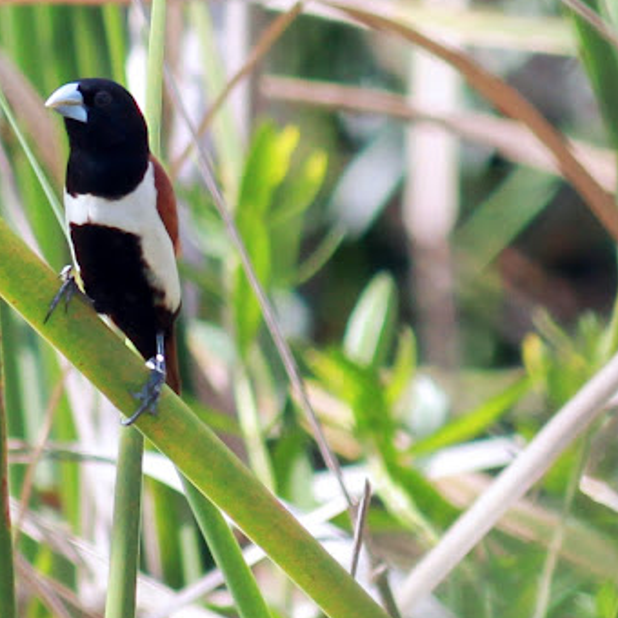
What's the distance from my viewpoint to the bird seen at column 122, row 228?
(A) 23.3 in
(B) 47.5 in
(A)

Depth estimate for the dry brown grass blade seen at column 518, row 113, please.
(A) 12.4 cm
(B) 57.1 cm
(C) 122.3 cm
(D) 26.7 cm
(B)

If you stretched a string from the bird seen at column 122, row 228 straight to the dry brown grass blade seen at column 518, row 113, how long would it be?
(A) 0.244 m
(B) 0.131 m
(B)

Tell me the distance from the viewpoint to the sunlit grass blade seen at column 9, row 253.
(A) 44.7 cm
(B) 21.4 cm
(A)

